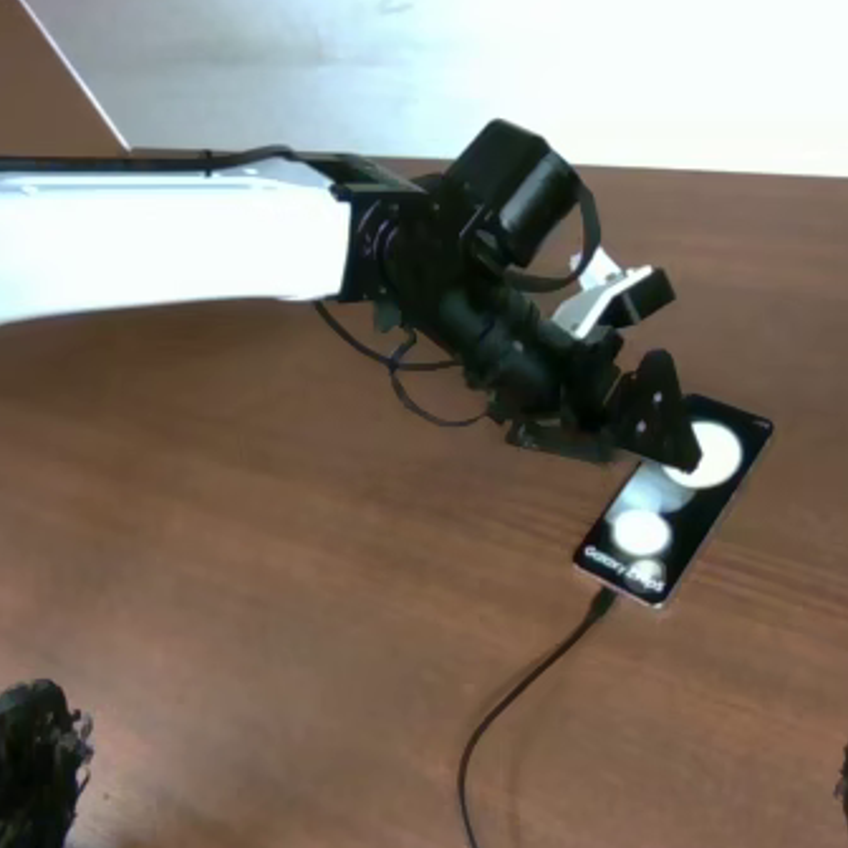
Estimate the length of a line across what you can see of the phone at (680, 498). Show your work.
Physical span ≈ 6.7 cm
Edge pixels: (635, 470), (717, 521)
Span in the image = sqrt((717 - 635)^2 + (521 - 470)^2) = 97 px
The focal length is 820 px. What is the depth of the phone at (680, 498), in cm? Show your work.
Distance from the camera = focal length * physical span / span in the image = 820 * 6.7 / 97 = 56.6 cm
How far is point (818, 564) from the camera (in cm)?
51.6
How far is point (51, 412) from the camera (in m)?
0.826
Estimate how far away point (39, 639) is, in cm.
64.9
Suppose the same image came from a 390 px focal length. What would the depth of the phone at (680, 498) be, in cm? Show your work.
Distance from the camera = focal length * physical span / span in the image = 390 * 6.7 / 97 = 26.9 cm
